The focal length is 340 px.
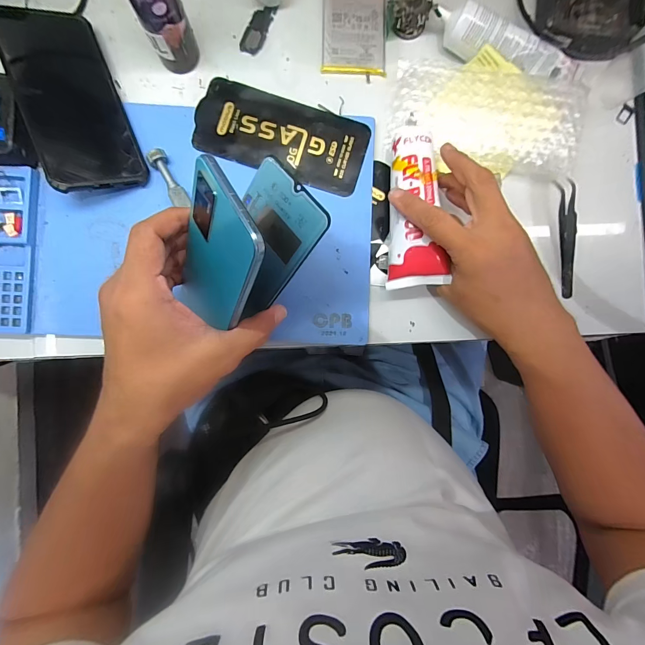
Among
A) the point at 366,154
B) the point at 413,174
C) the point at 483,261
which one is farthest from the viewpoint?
the point at 366,154

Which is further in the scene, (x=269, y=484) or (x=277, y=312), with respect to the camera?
(x=269, y=484)

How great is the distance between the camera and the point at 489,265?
25.9 centimetres

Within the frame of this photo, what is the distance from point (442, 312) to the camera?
1.107ft

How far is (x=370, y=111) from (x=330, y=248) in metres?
0.145

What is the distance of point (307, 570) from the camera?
229 millimetres

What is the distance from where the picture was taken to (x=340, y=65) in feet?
1.108

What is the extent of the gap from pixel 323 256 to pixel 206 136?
160mm

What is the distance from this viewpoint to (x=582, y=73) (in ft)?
1.142

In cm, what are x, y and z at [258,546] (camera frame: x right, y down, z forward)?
(-4.8, 16.8, 25.7)

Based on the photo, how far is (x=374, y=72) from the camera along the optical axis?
0.342 meters

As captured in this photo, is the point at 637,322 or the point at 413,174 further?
the point at 637,322

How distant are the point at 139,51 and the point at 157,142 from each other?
0.103 meters

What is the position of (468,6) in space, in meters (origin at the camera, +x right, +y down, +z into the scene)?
(0.132, -0.287, 0.311)

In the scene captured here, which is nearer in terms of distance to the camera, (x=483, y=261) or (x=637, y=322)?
(x=483, y=261)

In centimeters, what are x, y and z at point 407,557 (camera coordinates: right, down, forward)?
(6.1, 16.9, 24.6)

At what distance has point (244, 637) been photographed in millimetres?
194

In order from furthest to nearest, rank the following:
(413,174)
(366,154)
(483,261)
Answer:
(366,154) → (413,174) → (483,261)

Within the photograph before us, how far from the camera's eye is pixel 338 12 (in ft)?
1.108

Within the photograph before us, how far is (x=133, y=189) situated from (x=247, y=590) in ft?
1.109

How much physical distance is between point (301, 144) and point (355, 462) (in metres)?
0.305

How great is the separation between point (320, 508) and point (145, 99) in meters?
0.414

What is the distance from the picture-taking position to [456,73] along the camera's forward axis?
0.328 m
